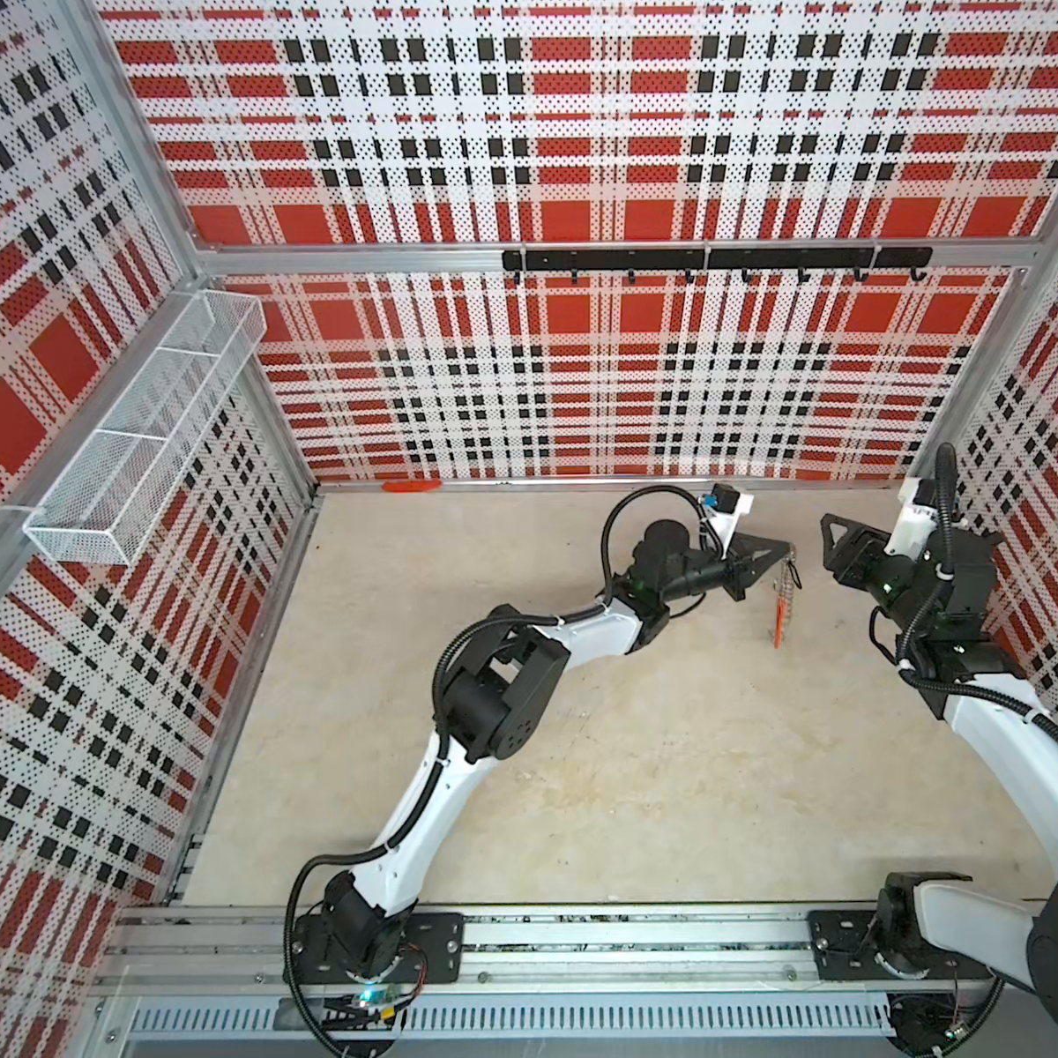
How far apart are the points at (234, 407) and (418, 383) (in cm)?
29.9
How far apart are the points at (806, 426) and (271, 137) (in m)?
0.951
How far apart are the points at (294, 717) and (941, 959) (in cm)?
86.7
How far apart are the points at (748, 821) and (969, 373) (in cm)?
80.5
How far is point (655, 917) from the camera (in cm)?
77.9
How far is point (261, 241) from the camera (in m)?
0.918
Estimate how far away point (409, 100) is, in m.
0.787
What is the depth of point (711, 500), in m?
0.835
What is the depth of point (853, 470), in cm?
126.9
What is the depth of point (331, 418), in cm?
117.4
